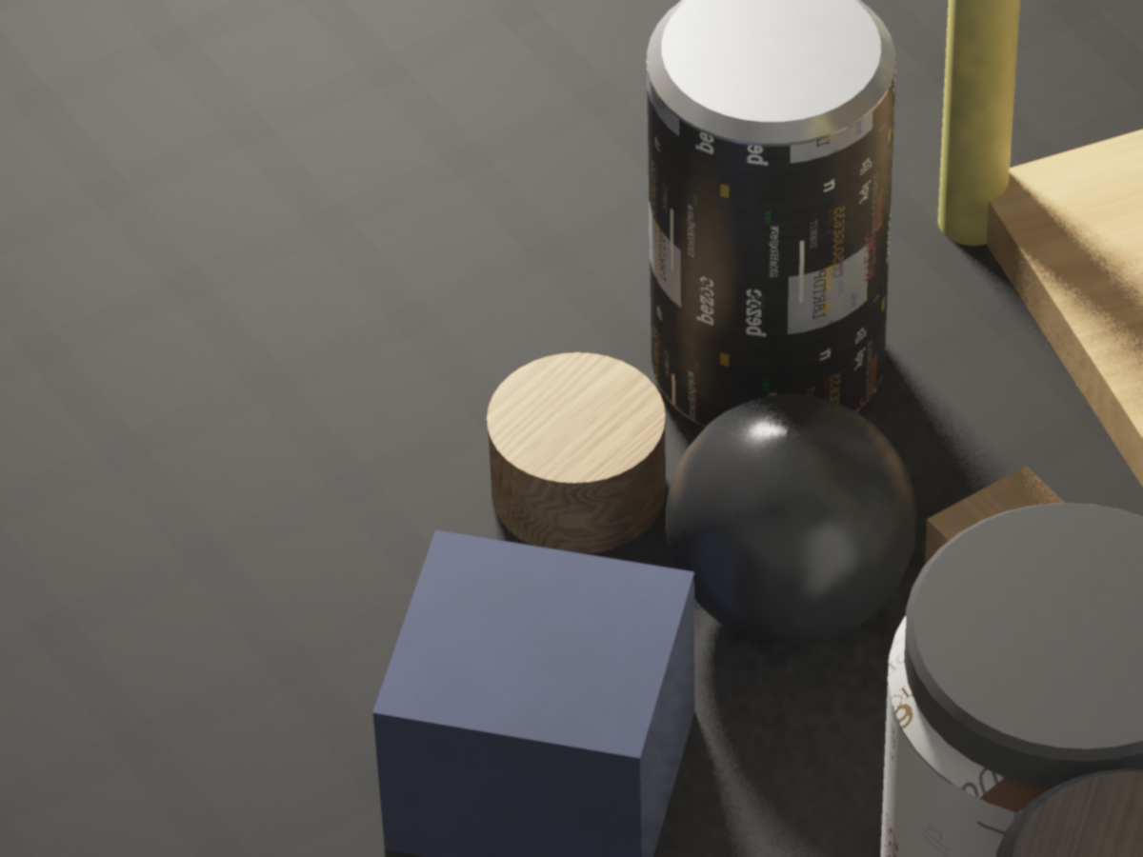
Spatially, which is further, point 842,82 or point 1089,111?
point 1089,111

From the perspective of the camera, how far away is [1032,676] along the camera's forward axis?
108.5 centimetres

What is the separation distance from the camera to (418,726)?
1164mm

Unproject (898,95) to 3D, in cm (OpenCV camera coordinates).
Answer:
(9.8, -10.0, 139.5)

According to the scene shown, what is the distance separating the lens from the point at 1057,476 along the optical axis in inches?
50.72

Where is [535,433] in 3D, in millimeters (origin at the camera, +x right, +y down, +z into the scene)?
(-10, 1, 1264)

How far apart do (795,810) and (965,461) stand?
0.133 meters

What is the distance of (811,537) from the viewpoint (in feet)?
3.943

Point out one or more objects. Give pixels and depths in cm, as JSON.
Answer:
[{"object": "can", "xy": [769, 201], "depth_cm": 122.6}]

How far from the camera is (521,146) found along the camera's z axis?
4.540 feet

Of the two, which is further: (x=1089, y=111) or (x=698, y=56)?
(x=1089, y=111)

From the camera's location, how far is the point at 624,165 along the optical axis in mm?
1377

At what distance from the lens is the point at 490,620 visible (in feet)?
3.884

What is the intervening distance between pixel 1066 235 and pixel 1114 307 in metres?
0.031

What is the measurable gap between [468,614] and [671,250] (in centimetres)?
13.2

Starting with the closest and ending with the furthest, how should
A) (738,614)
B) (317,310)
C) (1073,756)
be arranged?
1. (1073,756)
2. (738,614)
3. (317,310)

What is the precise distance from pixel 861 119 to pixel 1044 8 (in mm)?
219

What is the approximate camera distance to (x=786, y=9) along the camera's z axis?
4.070ft
